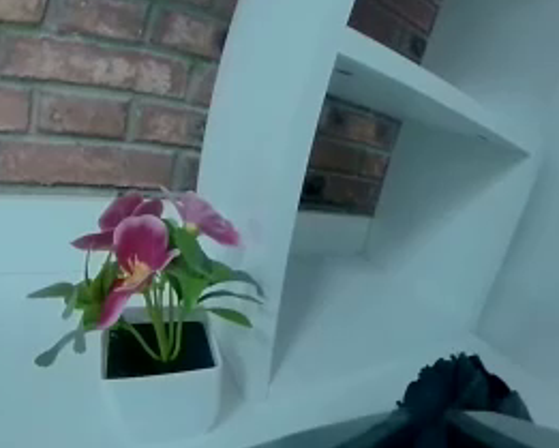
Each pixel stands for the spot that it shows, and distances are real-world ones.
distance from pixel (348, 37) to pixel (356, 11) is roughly 39.9 centimeters
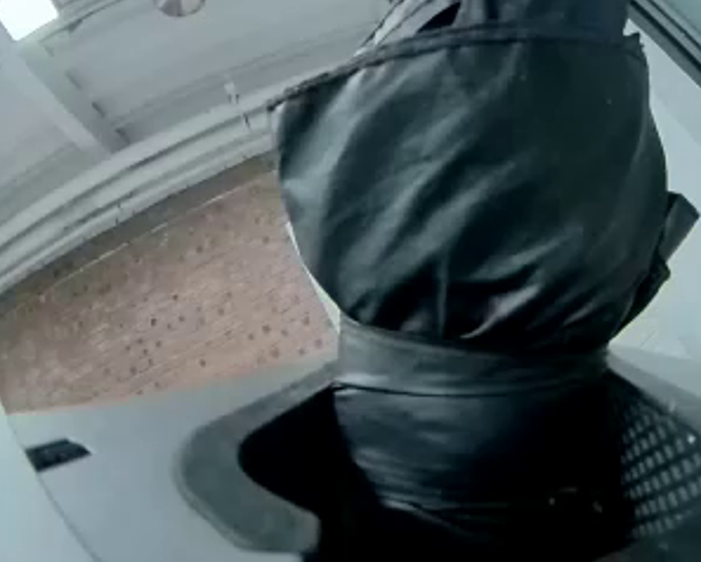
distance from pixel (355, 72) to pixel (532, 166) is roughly 4.1 centimeters
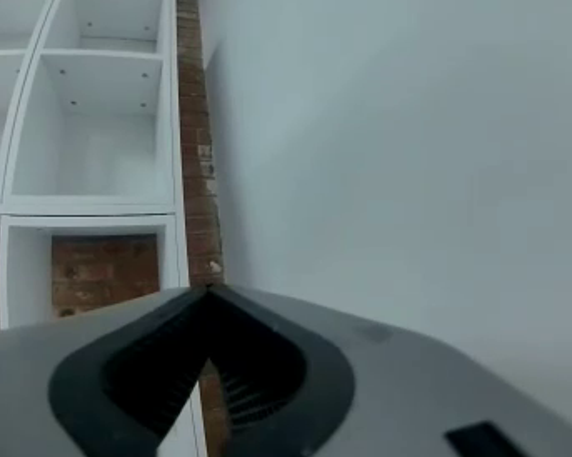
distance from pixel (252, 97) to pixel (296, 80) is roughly 16.9 centimeters
